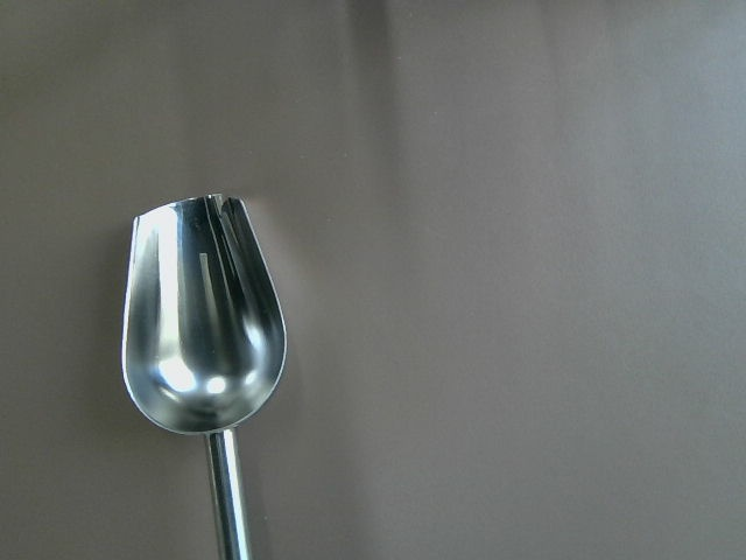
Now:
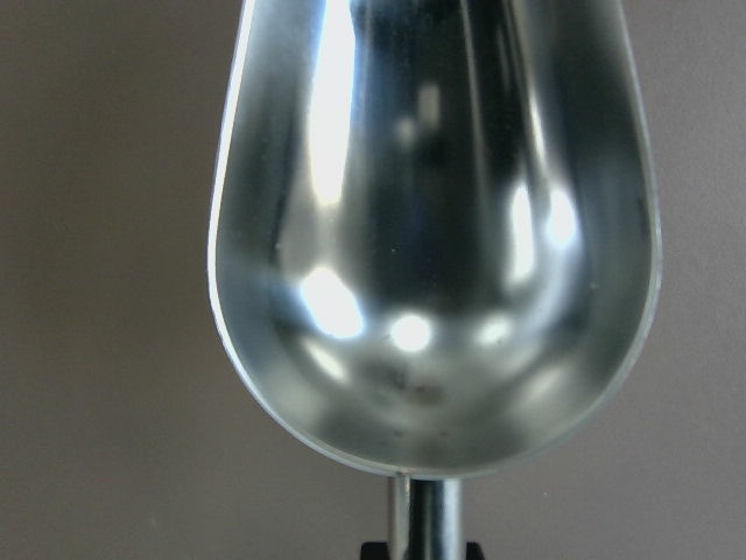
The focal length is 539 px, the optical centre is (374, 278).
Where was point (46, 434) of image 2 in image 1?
out of view
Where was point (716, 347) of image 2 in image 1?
[332, 398]
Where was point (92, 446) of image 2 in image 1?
out of view
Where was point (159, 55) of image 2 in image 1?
out of view
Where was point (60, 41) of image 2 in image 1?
out of view
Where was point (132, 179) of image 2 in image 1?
out of view
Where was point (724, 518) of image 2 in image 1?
[380, 515]
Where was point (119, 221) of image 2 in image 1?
out of view
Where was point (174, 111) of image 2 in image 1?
out of view
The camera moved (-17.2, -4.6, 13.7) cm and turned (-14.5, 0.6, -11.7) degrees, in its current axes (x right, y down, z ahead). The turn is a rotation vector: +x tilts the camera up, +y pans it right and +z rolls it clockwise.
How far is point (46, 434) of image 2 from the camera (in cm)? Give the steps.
Same point in image 1: out of view, so can't triangulate
Depth by eye ≈ 24.1 cm
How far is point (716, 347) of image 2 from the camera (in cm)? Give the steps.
Same point in image 1: (332, 398)
Lens distortion: small
Corrected for the turn = (332, 398) rotated by (14.5, -0.6, 11.7) degrees = (318, 249)
Shift in x = 318 − 716 = -398 px
Pixels from centre = 318 − 374 = -56 px
Depth = (focal length × move right − pixels from centre × move ahead) / shift = (539 × (-17.2) − (-56) × 13.7) / (-398) = (-9270.8 − (-767.2)) / (-398) = -8503.6 / (-398) = 21.4 cm
